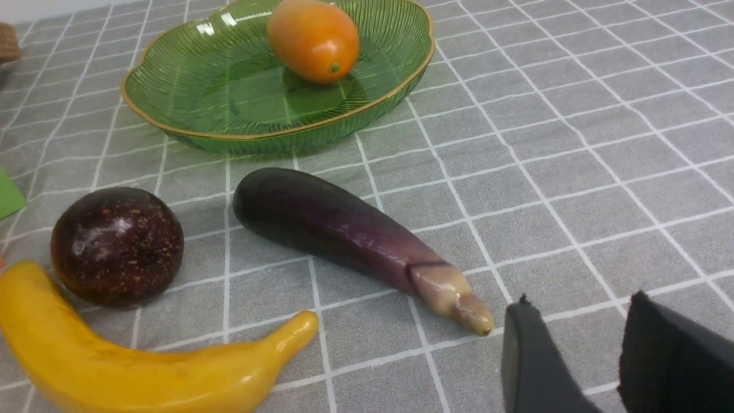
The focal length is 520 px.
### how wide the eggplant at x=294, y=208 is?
34 millimetres

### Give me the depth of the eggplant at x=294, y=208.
280 millimetres

